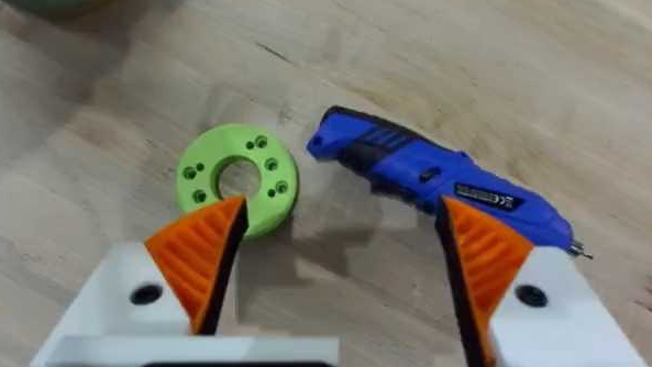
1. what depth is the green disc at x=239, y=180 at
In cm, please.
29.9
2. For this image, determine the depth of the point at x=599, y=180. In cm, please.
30.5
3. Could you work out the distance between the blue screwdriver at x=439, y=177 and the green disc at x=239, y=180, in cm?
14.3
